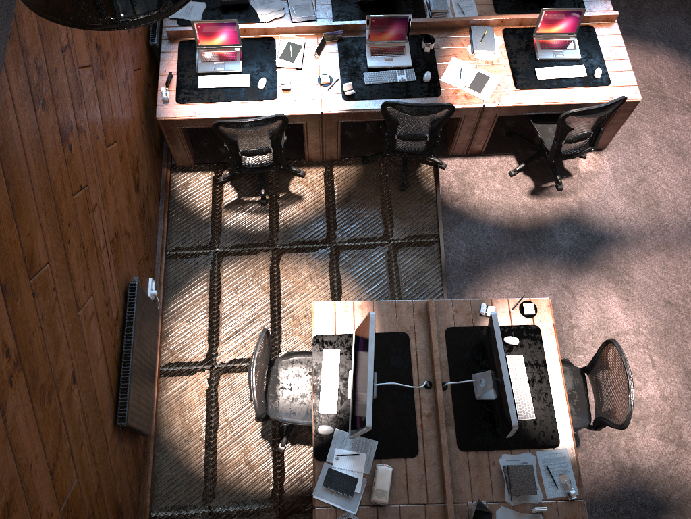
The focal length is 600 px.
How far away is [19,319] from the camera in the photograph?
2.75 meters

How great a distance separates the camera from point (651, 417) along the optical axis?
4.77m

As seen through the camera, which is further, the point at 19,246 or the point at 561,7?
the point at 561,7

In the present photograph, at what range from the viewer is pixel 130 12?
1250 mm

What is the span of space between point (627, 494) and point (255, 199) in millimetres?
3886

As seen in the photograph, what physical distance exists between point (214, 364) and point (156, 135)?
83.3 inches

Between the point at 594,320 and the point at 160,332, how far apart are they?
364 cm

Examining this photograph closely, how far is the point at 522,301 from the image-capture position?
14.3 ft

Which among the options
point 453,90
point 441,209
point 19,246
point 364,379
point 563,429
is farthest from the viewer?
point 441,209

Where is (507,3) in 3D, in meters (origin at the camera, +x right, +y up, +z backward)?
(1.50, 2.35, -5.51)

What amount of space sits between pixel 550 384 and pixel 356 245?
2.03 metres

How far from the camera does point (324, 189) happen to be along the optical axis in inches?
218

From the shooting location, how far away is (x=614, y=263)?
5301 millimetres

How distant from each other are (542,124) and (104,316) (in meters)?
3.94

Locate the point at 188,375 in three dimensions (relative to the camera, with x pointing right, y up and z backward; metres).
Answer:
(-1.27, -0.93, -4.83)

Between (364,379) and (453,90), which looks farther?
(453,90)

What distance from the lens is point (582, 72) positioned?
5191 millimetres

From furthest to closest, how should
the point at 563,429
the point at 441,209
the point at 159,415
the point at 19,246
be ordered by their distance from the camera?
1. the point at 441,209
2. the point at 159,415
3. the point at 563,429
4. the point at 19,246

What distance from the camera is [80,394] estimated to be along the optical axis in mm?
3401

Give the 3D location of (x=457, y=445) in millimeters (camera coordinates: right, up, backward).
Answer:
(739, -1219, -3938)

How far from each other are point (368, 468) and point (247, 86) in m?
3.21

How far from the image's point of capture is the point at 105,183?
13.0 feet

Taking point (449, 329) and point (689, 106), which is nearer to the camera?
point (449, 329)
